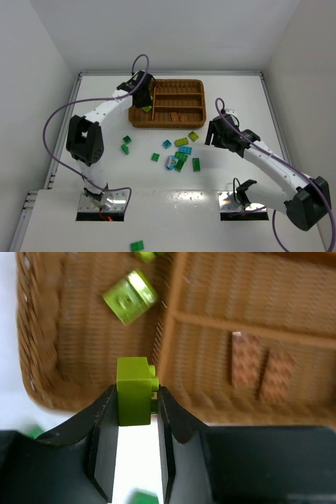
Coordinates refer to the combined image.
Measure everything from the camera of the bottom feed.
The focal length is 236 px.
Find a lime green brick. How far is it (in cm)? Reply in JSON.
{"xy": [133, 386], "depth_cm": 13.2}
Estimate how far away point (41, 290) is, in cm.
20.4
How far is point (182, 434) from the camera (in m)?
0.073
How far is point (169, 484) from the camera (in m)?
0.073
